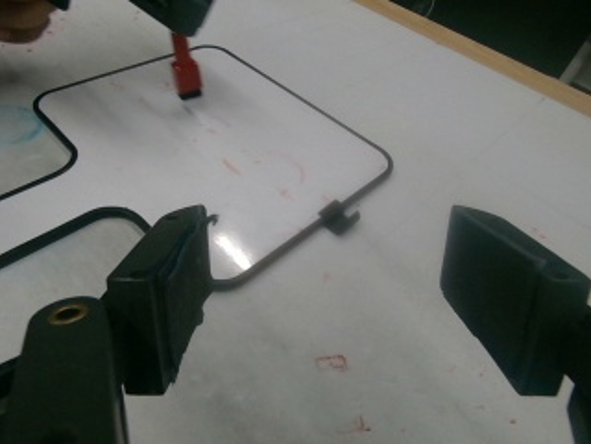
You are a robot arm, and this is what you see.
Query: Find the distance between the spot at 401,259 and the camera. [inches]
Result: Around 9 inches.
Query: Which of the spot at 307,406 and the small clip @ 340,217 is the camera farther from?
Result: The small clip @ 340,217 sits farther back.
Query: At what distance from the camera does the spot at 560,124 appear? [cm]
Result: About 35 centimetres.
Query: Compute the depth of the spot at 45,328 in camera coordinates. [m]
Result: The spot at 45,328 sits about 0.06 metres away.
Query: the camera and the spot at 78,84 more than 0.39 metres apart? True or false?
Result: false
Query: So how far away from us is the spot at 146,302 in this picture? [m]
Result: Roughly 0.07 metres from the viewpoint.
